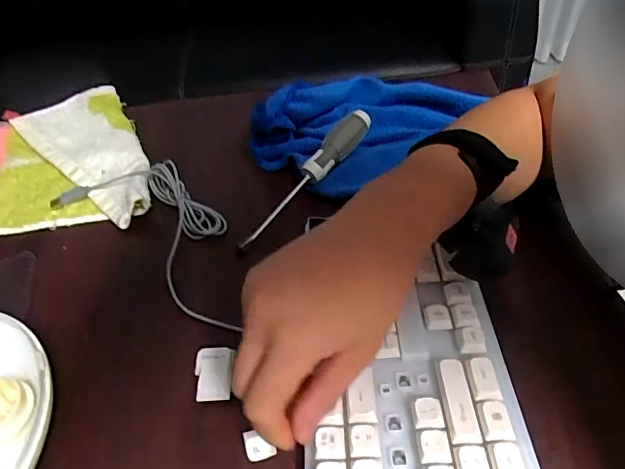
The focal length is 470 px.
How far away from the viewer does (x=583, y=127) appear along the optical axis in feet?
1.689

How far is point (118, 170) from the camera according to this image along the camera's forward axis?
0.491 meters

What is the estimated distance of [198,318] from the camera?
35.9cm

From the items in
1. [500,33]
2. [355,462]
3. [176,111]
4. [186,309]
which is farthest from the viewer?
[500,33]

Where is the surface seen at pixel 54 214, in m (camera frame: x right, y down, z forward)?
(-0.249, -0.019, 0.463)

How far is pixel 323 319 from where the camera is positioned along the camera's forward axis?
21.1 cm

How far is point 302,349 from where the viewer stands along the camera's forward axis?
0.208m

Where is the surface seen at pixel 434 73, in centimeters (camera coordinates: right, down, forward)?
(34.9, -45.9, 134.4)

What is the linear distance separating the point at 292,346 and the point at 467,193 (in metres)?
0.148

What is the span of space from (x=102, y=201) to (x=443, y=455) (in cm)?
37.8

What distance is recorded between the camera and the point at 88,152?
513 millimetres

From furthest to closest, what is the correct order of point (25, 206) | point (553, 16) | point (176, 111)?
point (553, 16), point (176, 111), point (25, 206)

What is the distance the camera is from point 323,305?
21.2cm

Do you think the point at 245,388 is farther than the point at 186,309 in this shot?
No

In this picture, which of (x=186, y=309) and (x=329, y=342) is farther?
(x=186, y=309)

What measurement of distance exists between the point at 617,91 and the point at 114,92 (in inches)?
22.72

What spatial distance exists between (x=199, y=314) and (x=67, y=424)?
0.111 metres

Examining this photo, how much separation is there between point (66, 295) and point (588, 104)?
0.549 meters

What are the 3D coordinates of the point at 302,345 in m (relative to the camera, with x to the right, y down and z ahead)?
(-0.004, 0.049, 0.208)

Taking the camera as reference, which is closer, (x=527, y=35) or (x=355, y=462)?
(x=355, y=462)

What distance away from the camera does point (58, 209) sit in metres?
0.464

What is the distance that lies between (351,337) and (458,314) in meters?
0.128

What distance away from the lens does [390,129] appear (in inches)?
17.82
